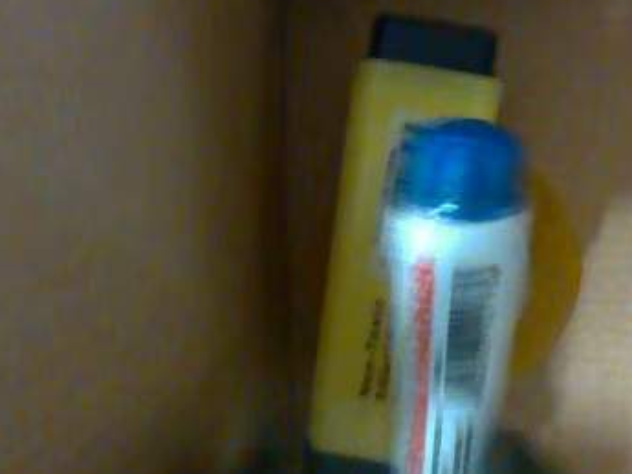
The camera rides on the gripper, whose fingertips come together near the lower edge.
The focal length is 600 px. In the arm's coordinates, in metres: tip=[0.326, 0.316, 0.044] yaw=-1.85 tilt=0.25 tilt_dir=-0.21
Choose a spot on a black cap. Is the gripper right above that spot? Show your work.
Black cap: at (431, 43)
Going straight down, the gripper lands at: (398, 457)
Error right in the picture ≈ 0.005 m
Error up in the picture ≈ 0.066 m
Picture right, in the arm's axes = (cos(yaw), sin(yaw)) = (cos(-1.85), sin(-1.85)) = (-0.276, -0.961)
Picture up, in the arm's axes = (-sin(yaw), cos(yaw)) = (0.961, -0.276)
Move = error right × picture right + error up × picture up = 0.005 × (-0.276, -0.961) + 0.066 × (0.961, -0.276) = (0.062, -0.023) m
Target = tip + move = (0.326, 0.316) + (0.062, -0.023) = (0.388, 0.293) m
Length of the move = √(0.062² + (-0.023)²) = 0.066 m
Lined up (within 0.02 m)? 0.066 ≥ 0.02, so no
